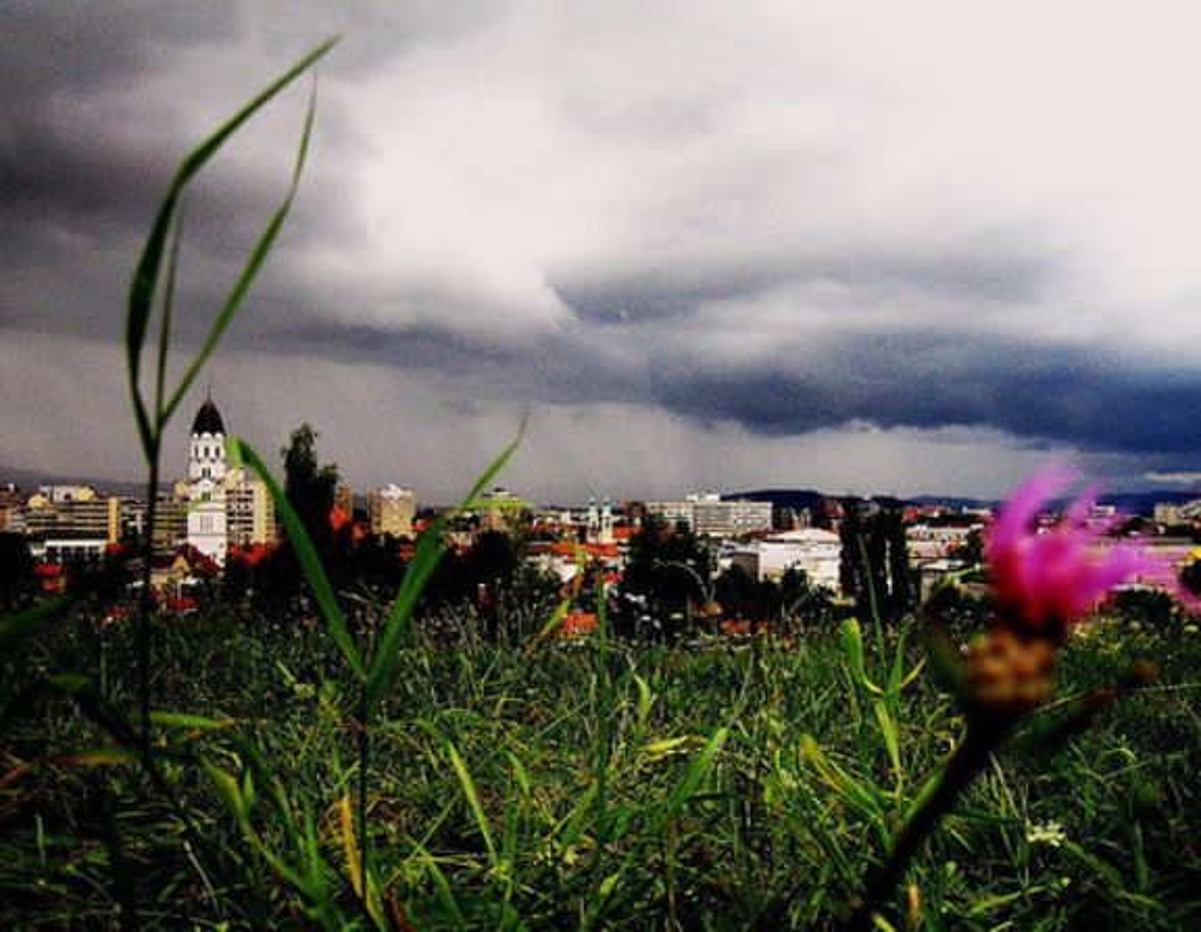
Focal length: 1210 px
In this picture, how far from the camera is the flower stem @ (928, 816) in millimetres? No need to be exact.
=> 208 mm
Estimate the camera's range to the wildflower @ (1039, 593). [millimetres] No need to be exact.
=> 207 mm
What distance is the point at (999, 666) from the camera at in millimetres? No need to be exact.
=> 206 mm
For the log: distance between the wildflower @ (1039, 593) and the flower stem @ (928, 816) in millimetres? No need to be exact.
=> 43 mm
